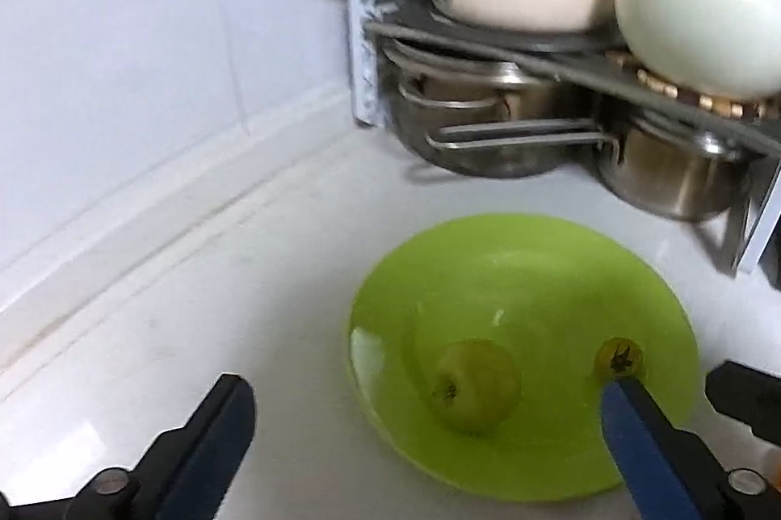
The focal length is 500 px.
(1) If you kept only the pixel columns with index above width / 2, would the part of the green plate near (x=543, y=287) still be visible?
Solution: Yes
(2) On a centred gripper, which side is a bumper pad against the green plate near (x=543, y=287) least needed, right or left?
Solution: Left
